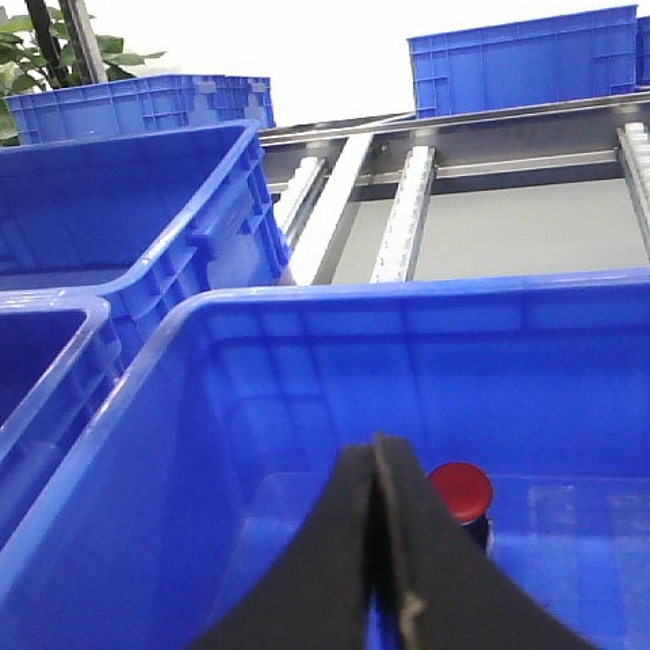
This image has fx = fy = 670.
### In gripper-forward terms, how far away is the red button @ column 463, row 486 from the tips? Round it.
I'd say 9 inches.

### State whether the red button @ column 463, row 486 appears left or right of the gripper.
For the red button @ column 463, row 486, it's right.

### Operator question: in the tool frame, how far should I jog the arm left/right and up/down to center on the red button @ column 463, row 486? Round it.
You'd move 2 inches to the right and 6 inches down.

